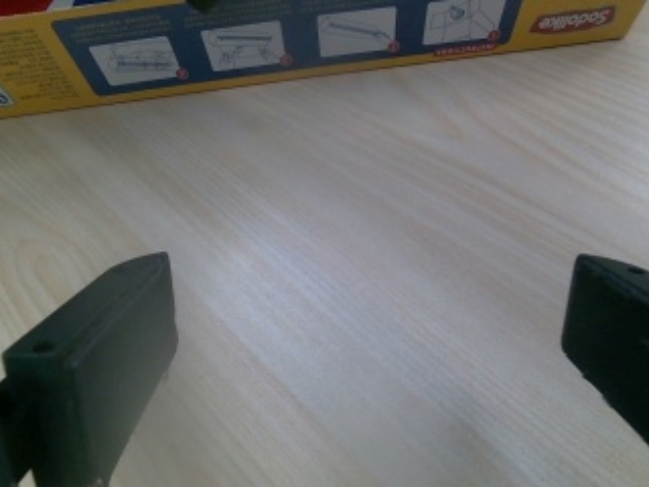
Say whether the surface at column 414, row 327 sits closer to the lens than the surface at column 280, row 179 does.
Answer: yep
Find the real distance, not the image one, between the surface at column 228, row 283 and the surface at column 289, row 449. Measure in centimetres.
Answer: 6.4 centimetres
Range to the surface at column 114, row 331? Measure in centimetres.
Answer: 7.0 centimetres
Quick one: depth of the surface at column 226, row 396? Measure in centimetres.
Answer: 14.6 centimetres
